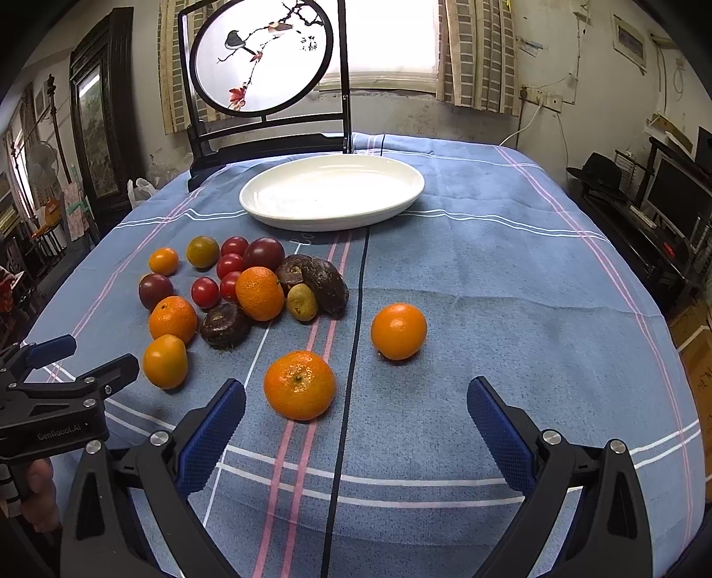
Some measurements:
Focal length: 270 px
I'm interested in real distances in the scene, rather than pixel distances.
Point (305, 150) lies at a distance from point (134, 213) of about 0.396 m.
Between point (528, 397) and point (571, 221), the nearer to the camera turns out to be point (528, 397).
Judging by eye, point (177, 354) is 0.166 m from the camera.
distance from point (525, 390) to point (528, 397) is roughly 0.006 m
When point (525, 390) and point (305, 150) are compared by camera distance, the farther is point (305, 150).
The picture puts point (386, 503) at a depth of 0.118 m.
Judging by eye, point (134, 213) is 0.415 m from the camera.
